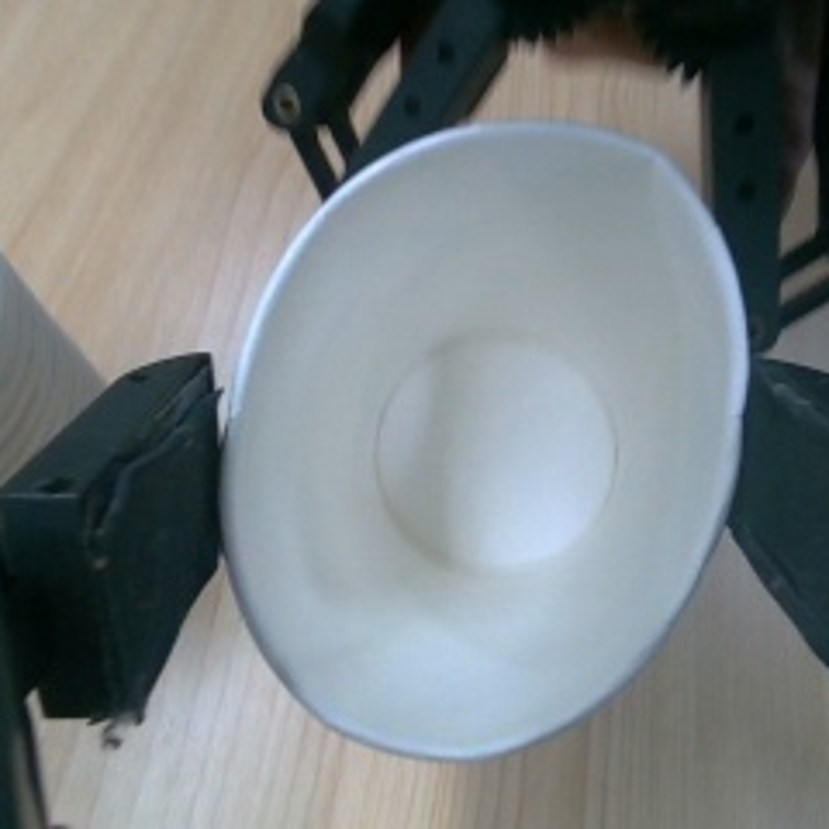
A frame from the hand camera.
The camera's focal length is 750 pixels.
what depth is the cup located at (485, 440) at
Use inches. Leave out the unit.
4.9

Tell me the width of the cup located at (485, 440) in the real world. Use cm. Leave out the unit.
6.6

